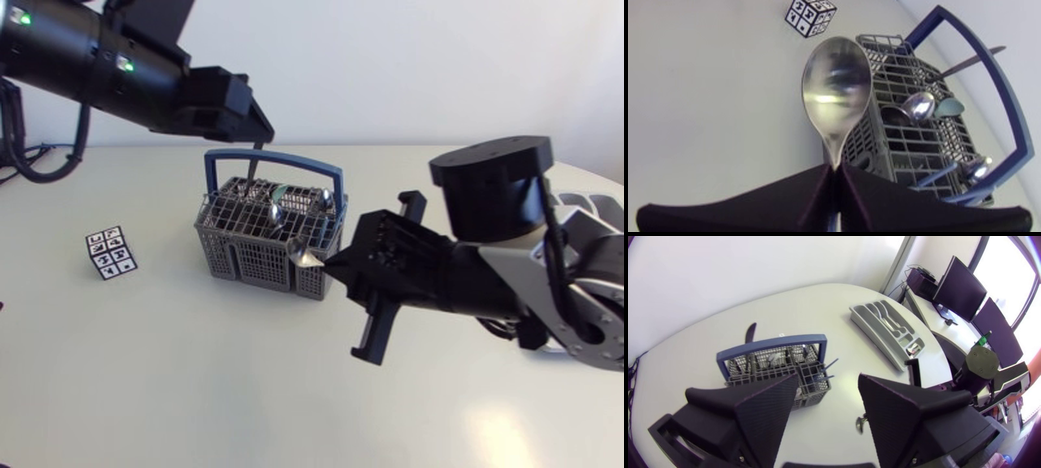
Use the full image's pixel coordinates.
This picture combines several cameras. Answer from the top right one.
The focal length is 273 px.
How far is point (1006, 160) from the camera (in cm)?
18.4
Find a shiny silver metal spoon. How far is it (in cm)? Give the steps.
Pixel: (833, 87)
Edge pixels: (801, 83), (862, 114)
Span in pixels = sqrt((862 - 801)^2 + (114 - 83)^2) = 68 px
Real span: about 2.6 cm
Depth = focal length * real span / span in pixels = 273 * 2.6 / 68 = 10.4 cm
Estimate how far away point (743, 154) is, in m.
0.289
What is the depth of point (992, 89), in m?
0.652
